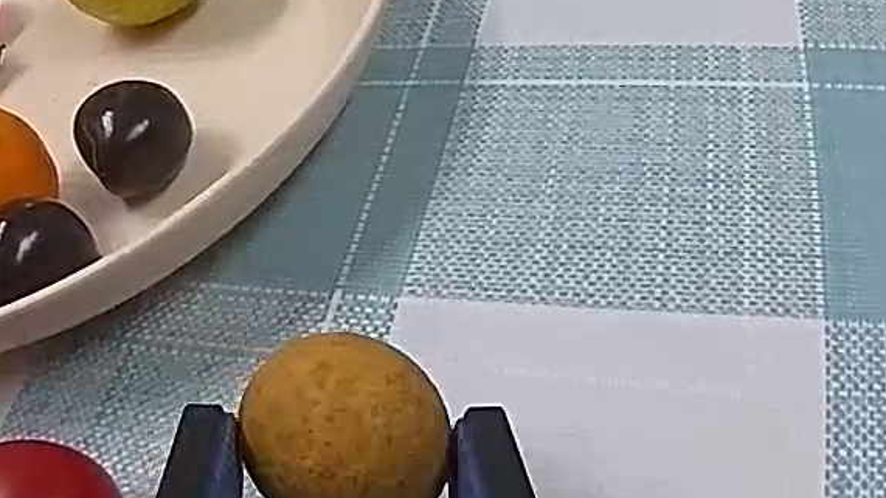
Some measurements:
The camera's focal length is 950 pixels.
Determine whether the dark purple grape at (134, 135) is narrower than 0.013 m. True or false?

False

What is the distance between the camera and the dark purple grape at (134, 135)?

Looking through the camera, the dark purple grape at (134, 135) is about 0.19 m away.

